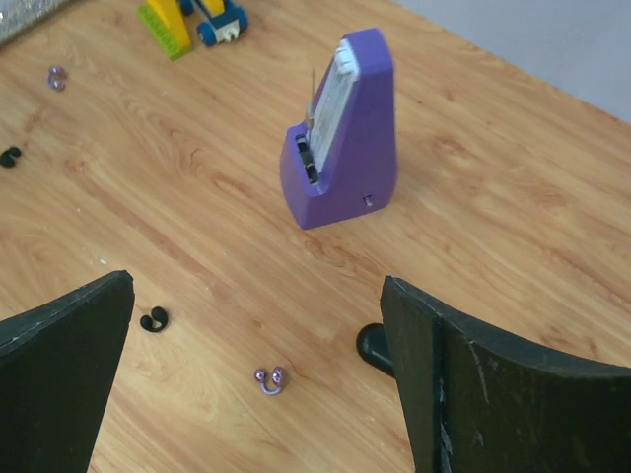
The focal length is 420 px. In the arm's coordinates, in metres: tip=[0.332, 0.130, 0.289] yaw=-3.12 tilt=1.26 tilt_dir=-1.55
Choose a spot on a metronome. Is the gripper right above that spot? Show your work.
Metronome: pixel (338, 167)
Where the gripper would land: (268, 360)
Error right in the picture: about 0.061 m
Error up in the picture: about 0.149 m
Picture right, in the arm's axes = (cos(yaw), sin(yaw)) = (cos(-3.12), sin(-3.12)) = (-1.000, -0.022)
Picture up, in the arm's axes = (-sin(yaw), cos(yaw)) = (0.022, -1.000)
Move = error right * picture right + error up * picture up = 0.061 * (-1.000, -0.022) + 0.149 * (0.022, -1.000) = (-0.058, -0.150) m
New position = tip + move = (0.332, 0.130) + (-0.058, -0.150) = (0.274, -0.020) m
Distance to move = sqrt((-0.058)^2 + (-0.150)^2) = 0.161 m
Lined up (within 0.02 m)? 0.161 >= 0.02, so no
